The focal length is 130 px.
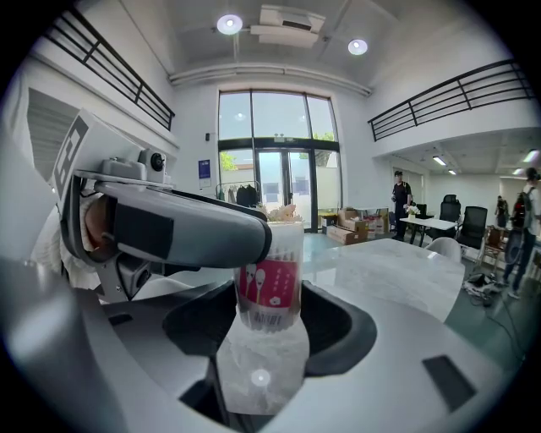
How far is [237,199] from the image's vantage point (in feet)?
9.19

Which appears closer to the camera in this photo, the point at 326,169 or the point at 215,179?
the point at 215,179

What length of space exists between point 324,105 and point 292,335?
519.9 centimetres

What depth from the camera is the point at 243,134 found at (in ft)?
9.55

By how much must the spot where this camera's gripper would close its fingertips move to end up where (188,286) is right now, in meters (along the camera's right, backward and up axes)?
(-0.371, -0.388, -0.254)

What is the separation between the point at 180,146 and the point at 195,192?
1259 mm

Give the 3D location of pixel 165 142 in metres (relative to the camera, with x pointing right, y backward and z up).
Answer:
(-2.232, -2.023, 1.657)

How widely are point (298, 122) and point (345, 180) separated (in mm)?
2129

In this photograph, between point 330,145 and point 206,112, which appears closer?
point 206,112

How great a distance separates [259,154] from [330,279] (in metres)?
3.30

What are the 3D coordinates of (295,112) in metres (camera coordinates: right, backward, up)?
(0.737, -2.998, 3.075)

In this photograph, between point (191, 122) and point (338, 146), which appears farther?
point (338, 146)

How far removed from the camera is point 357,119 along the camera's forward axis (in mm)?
2946

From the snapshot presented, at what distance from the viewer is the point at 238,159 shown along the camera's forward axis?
3037 mm

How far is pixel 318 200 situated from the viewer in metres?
3.46

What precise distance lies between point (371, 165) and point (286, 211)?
14.693 ft

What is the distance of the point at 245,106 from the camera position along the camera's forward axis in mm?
2791

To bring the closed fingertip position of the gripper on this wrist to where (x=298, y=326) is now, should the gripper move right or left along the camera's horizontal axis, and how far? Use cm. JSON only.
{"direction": "right", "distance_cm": 8.4}

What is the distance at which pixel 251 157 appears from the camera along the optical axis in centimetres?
306.6

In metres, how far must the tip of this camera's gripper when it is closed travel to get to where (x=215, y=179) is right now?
3.11

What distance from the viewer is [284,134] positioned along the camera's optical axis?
3.05 metres

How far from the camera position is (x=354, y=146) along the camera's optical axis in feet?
10.04

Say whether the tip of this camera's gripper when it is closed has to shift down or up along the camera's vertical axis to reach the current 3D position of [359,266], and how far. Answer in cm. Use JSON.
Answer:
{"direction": "down", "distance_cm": 16.8}

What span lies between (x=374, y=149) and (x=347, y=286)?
15.236 ft

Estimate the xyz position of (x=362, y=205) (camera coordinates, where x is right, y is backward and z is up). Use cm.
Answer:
(275.1, -330.7, 44.4)
